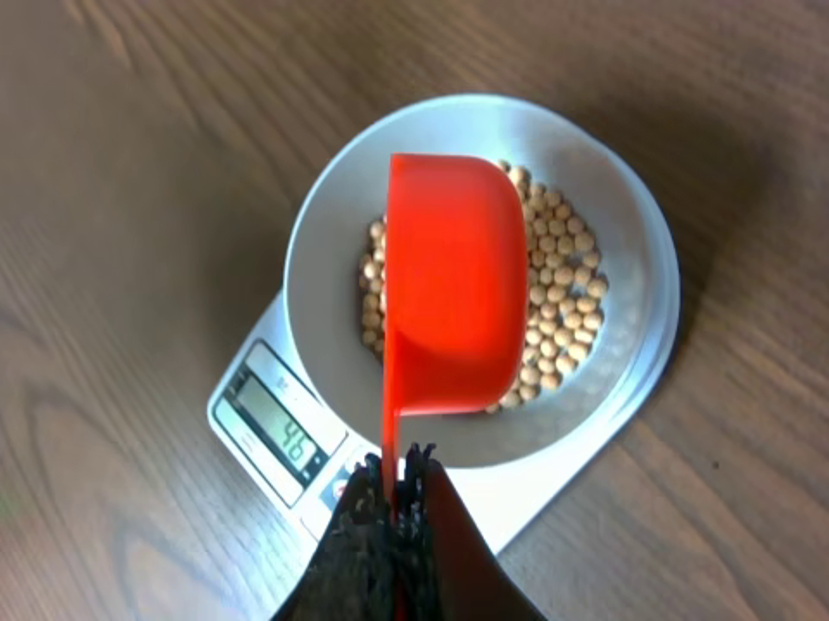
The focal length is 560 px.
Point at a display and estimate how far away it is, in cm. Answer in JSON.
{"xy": [258, 402], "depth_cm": 28.1}
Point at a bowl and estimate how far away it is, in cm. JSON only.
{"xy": [484, 126], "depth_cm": 18.7}
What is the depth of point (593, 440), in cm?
21.3
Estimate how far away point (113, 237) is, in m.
0.354
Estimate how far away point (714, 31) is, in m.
0.225
